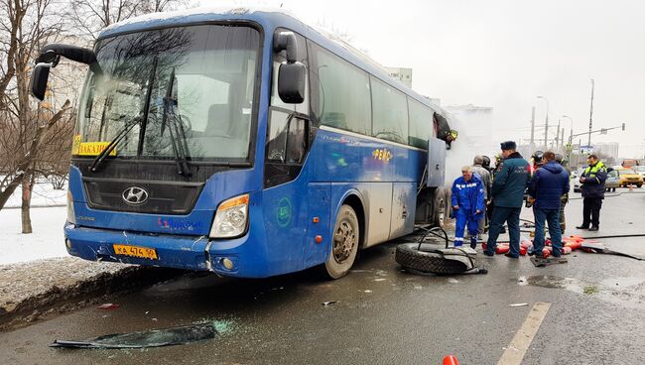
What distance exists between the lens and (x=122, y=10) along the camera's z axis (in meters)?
13.1

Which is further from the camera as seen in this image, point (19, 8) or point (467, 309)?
point (19, 8)

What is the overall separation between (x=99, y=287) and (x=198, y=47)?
3.09m

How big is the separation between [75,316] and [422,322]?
3572 mm

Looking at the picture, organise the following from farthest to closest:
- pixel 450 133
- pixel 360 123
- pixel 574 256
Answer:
pixel 450 133, pixel 574 256, pixel 360 123

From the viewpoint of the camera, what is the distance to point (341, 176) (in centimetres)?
603

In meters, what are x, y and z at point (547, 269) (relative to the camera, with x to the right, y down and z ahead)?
(3.48, 1.34, 7.20)

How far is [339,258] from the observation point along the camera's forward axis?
634cm

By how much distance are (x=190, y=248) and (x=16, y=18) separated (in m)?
7.41

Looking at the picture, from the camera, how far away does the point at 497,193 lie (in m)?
8.20

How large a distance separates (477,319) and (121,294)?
4.16m

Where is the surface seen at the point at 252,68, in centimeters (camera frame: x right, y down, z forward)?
(-70, -114, 466)

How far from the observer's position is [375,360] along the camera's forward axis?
3.76 metres

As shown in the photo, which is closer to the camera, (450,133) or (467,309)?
(467,309)

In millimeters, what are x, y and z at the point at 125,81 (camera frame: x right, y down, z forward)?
(-2116, -1082, 5004)

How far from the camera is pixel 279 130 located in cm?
480

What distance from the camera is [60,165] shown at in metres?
9.69

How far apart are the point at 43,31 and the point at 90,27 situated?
10.7 ft

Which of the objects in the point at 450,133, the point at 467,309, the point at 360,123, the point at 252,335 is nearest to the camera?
the point at 252,335

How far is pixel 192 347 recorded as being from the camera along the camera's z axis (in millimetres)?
3984

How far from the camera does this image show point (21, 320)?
15.3 feet

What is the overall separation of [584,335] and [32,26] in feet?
36.9

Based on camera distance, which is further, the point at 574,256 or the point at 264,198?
the point at 574,256
